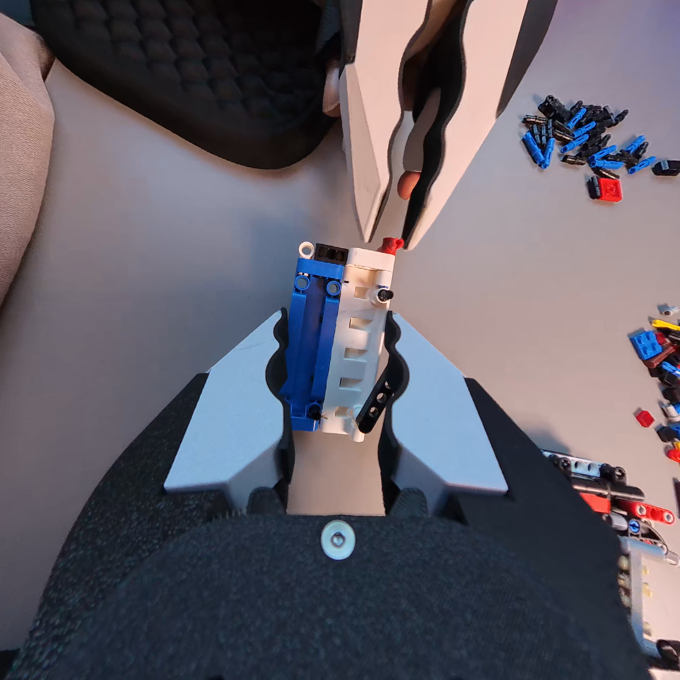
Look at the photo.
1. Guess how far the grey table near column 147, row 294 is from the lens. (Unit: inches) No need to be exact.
6 inches
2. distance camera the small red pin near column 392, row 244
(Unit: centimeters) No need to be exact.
14 centimeters
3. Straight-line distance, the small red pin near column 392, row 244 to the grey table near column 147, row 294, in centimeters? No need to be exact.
14 centimeters
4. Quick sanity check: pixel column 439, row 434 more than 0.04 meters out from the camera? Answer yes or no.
Yes
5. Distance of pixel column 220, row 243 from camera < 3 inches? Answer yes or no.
No
